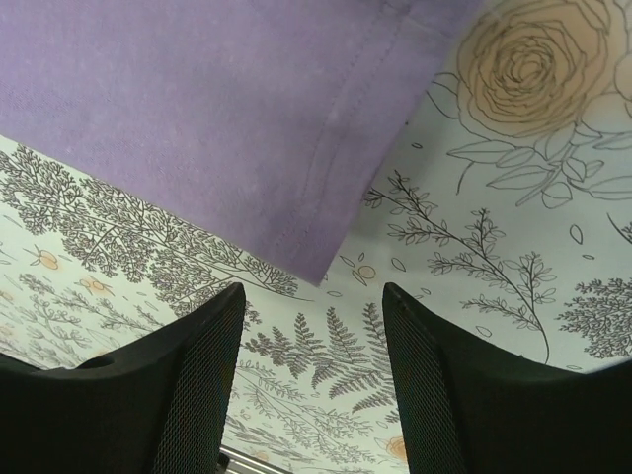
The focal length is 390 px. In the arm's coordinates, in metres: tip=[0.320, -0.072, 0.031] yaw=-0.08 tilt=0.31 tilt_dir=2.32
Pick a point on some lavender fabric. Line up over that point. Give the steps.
Lavender fabric: at (247, 116)
Going straight down, the gripper lands at: (320, 268)
Error right in the image ≈ -0.027 m
Error up in the image ≈ 0.060 m
Image right, in the arm's axes = (cos(yaw), sin(yaw)) = (cos(-0.08), sin(-0.08)) = (0.997, -0.080)
Image up, in the arm's axes = (-sin(yaw), cos(yaw)) = (0.080, 0.997)
Move = error right × image right + error up × image up = -0.027 × (0.997, -0.080) + 0.060 × (0.080, 0.997) = (-0.022, 0.062) m
Target = tip + move = (0.320, -0.072) + (-0.022, 0.062) = (0.298, -0.010) m
Distance to move = √((-0.022)² + 0.062²) = 0.066 m
Lined up to begin with (within 0.02 m)? 0.066 ≥ 0.02, so no
